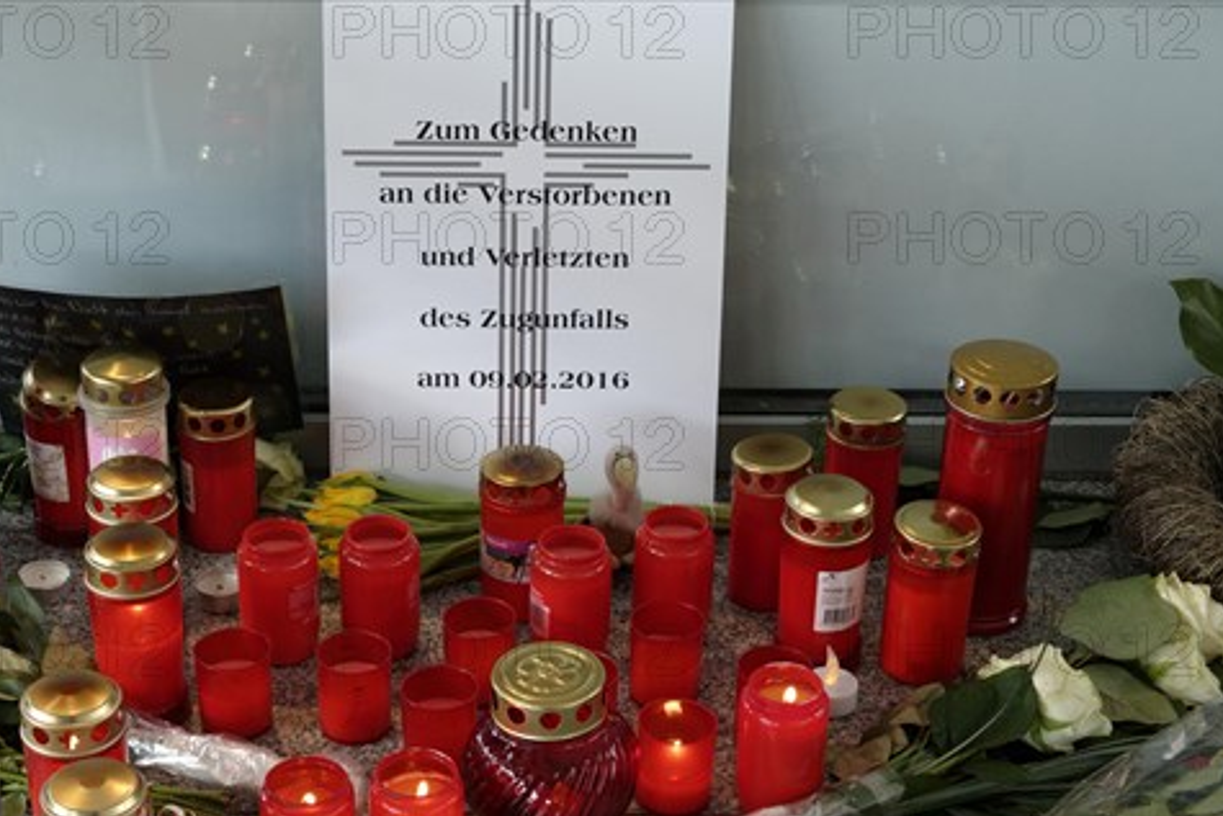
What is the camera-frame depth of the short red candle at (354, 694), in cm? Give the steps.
Opposite edges: (354, 629), (354, 745)
Real span parallel to the image plane ≈ 7.7 cm
Span in the image = 745 − 629 = 116 px
Focal length ≈ 2090 px
Depth = focal length × real span ÷ span in the image = 2090 × 7.7 ÷ 116 = 138.7 cm
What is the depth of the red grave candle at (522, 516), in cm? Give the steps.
Opposite edges: (521, 445), (521, 621)
Real span parallel to the image plane ≈ 12.5 cm
Span in the image = 621 − 445 = 176 px
Depth = focal length × real span ÷ span in the image = 2090 × 12.5 ÷ 176 = 148.4 cm
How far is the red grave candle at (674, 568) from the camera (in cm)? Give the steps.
Opposite edges: (674, 505), (674, 603)
Real span parallel to the image plane ≈ 7.0 cm
Span in the image = 603 − 505 = 98 px
Depth = focal length × real span ÷ span in the image = 2090 × 7.0 ÷ 98 = 149.3 cm
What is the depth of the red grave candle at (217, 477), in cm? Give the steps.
Opposite edges: (213, 379), (221, 554)
Real span parallel to the image plane ≈ 13.0 cm
Span in the image = √((221 − 213)² + (554 − 379)²) = 175 px
Depth = focal length × real span ÷ span in the image = 2090 × 13.0 ÷ 175 = 155.3 cm
